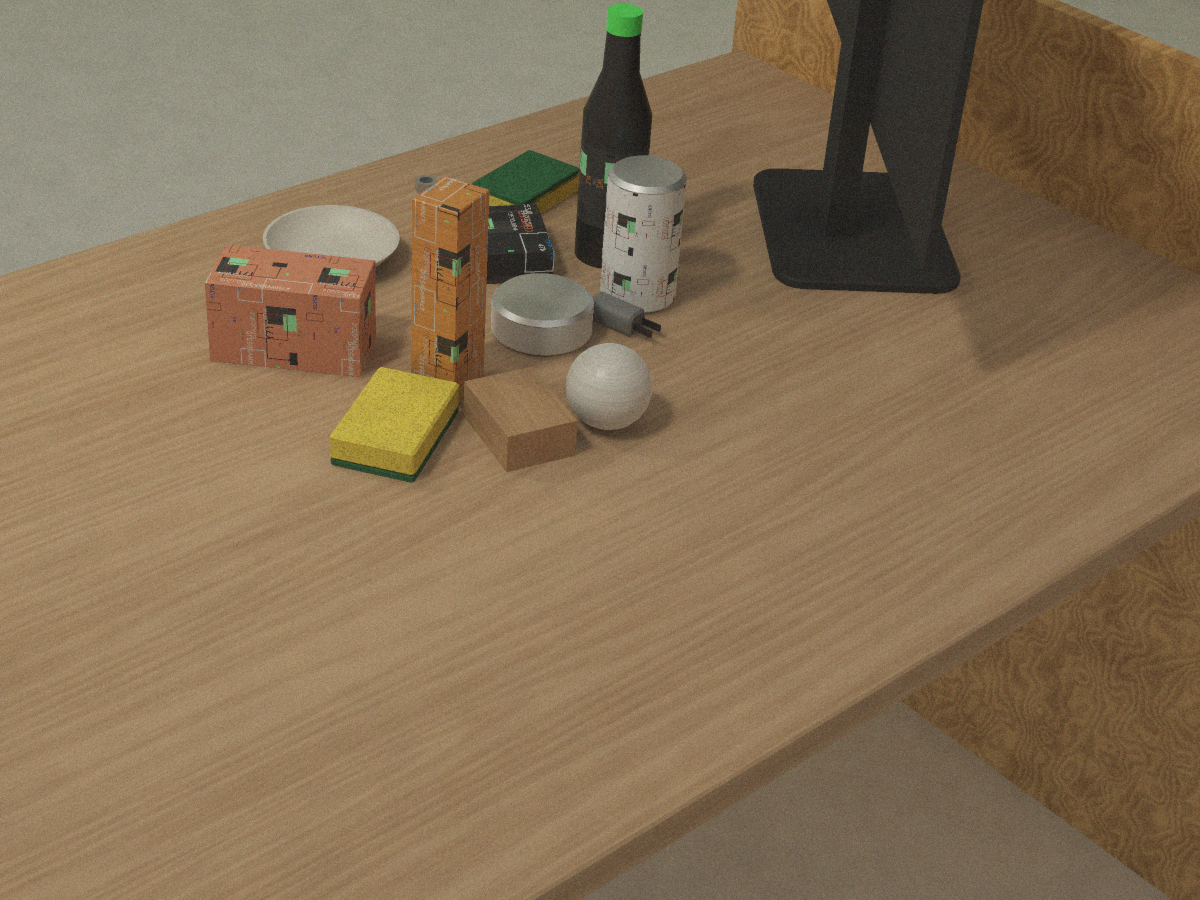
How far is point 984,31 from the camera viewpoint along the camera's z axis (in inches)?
72.25

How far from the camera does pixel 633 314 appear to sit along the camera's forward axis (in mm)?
1579

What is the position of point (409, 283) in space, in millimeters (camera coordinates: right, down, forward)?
(-166, -145, 1640)

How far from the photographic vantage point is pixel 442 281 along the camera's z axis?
4.693 feet

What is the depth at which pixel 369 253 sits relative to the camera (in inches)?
65.71

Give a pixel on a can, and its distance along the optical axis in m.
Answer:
[643,231], 1.571 m

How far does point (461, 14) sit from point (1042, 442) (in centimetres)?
266.4

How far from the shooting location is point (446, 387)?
4.791 ft

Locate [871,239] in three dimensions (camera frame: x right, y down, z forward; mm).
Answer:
(250, -194, 1737)

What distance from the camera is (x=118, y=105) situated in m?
3.47

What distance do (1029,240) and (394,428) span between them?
2.270ft

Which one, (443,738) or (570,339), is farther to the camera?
(570,339)

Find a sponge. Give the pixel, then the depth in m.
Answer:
(530, 181), 1.756 m

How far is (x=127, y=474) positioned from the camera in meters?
1.39

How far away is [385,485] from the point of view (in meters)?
1.40

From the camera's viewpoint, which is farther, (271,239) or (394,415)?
(271,239)

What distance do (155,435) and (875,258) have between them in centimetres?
66.9

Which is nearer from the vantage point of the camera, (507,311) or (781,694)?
(781,694)

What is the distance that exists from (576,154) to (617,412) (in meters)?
0.50
